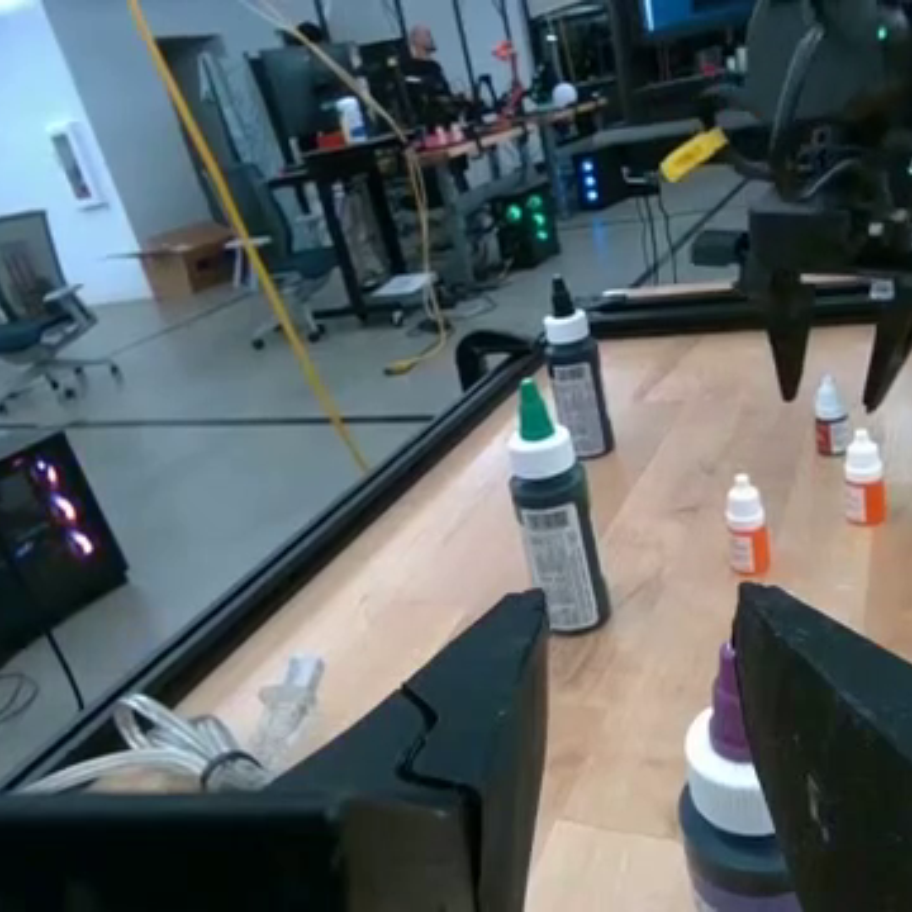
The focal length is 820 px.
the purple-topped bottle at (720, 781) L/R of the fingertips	right
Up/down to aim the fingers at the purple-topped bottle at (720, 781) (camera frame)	down
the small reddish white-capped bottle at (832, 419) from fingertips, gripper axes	155 millimeters right, 89 millimeters down, 382 millimeters forward
